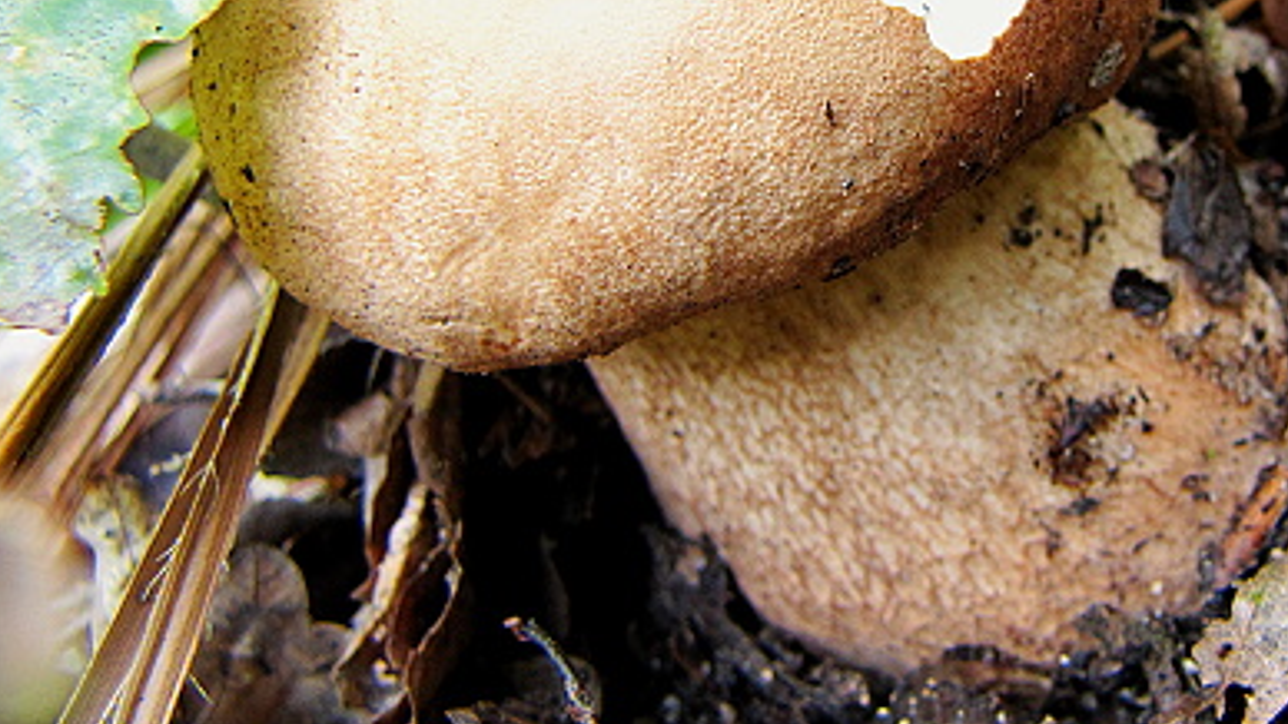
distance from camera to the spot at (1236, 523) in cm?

Somewhere near 15.9 cm.

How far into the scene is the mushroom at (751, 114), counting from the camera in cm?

It's 12.2 cm away.

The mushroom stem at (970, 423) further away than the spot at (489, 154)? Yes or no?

Yes

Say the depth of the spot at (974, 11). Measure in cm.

Somewhere near 12.7 cm.

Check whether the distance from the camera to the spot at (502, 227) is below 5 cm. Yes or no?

No

